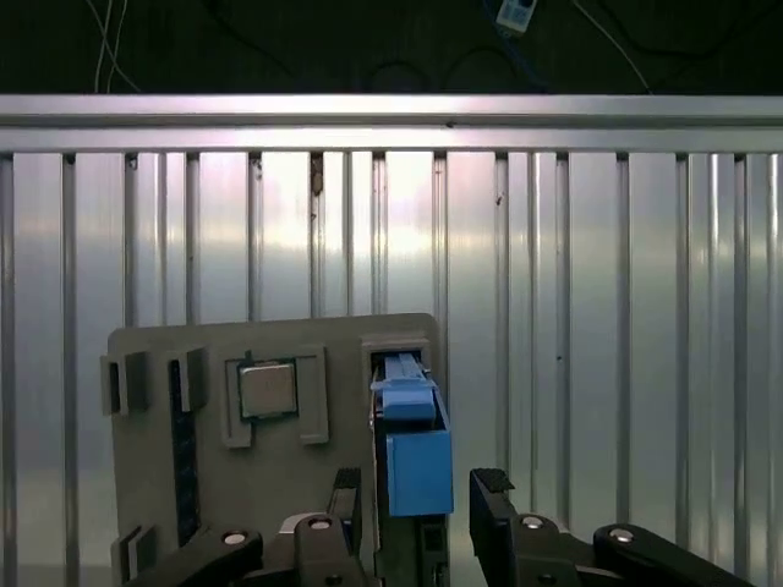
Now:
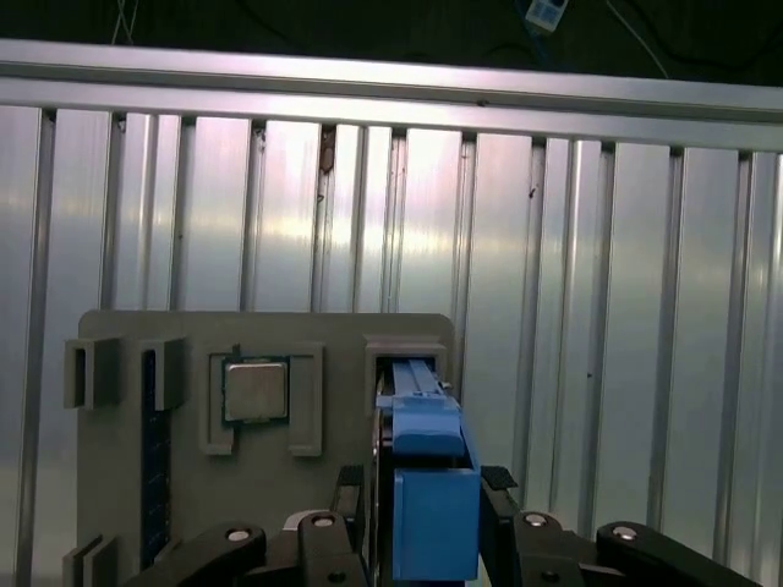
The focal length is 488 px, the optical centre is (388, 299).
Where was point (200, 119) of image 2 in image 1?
[202, 154]
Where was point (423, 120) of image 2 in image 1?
[399, 143]
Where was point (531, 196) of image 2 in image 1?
[498, 203]
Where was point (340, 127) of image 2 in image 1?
[327, 154]
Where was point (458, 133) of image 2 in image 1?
[430, 153]
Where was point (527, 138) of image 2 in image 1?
[491, 154]
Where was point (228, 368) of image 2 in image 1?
[242, 372]
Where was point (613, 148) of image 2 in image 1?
[567, 157]
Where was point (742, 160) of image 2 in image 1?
[679, 161]
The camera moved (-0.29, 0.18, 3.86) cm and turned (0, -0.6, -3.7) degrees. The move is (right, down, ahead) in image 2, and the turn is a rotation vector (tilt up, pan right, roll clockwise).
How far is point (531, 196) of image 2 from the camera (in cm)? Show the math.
In image 1: (498, 203)
Lens distortion: small
Without the rotation = (498, 203) rotated by (0, 0.6, 3.7) degrees = (509, 210)
Shift in x = 509 - 531 = -22 px
Pixels from centre = 509 - 388 = 121 px
Depth = (focal length × move right - pixels from centre × move ahead) / shift = (488 × (-0.29) - 121 × 3.86) / (-22) = (-141.52 - 467.06) / (-22) = -608.58 / (-22) = 27.7 cm
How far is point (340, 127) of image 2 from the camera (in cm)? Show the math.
In image 1: (327, 154)
Lens distortion: small
Without the rotation = (327, 154) rotated by (0, 0.6, 3.7) degrees = (342, 151)
Shift in y = 151 - 127 = 24 px
Pixels from centre = 151 - 299 = -148 px
Depth = (focal length × move down - pixels from centre × move ahead) / shift = (488 × 0.18 - (-148) × 3.86) / 24 = (87.84 - (-571.28)) / 24 = 659.12 / 24 = 27.5 cm
